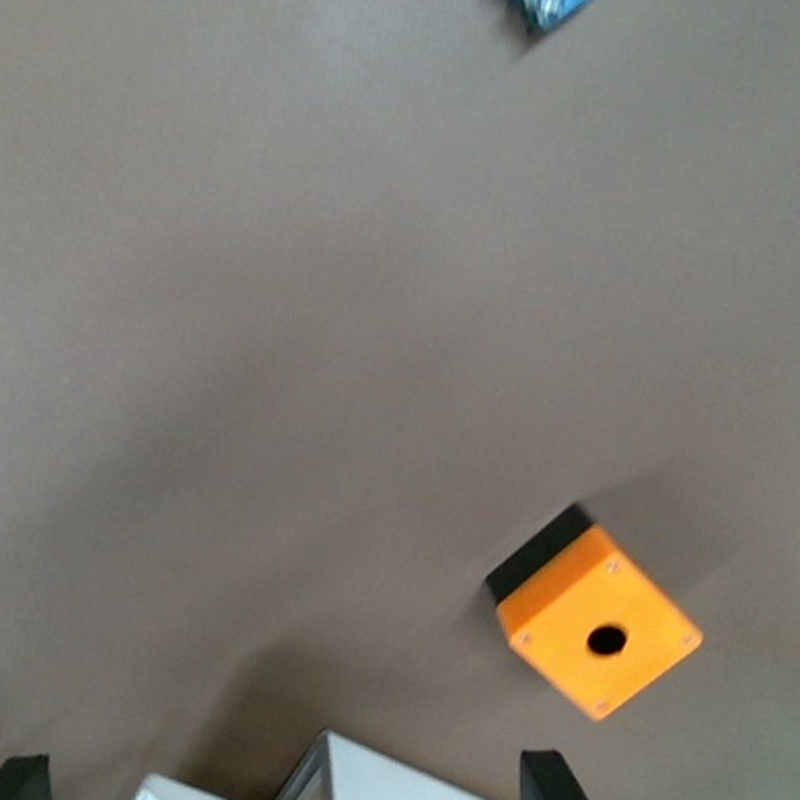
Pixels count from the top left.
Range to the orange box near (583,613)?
40.6 centimeters.

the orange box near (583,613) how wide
9.9 centimeters.

